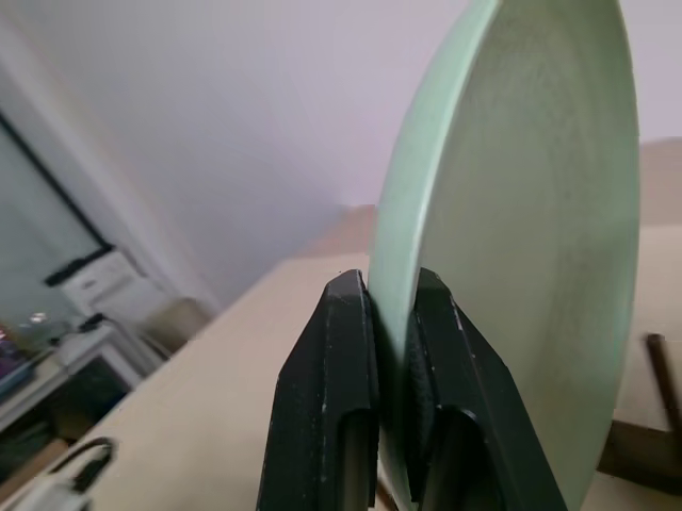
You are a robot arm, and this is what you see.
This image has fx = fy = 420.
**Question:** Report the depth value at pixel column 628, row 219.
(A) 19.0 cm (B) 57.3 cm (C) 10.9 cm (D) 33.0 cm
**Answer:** A

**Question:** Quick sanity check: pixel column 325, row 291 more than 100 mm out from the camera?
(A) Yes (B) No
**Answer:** B

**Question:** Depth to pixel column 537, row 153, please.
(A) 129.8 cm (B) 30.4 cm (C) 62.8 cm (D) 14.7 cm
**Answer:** D

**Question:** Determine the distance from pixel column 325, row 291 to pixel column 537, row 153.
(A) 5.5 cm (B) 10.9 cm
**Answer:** B

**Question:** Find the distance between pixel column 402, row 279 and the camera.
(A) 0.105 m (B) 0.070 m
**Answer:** B

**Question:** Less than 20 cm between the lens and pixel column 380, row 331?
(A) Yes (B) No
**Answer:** A

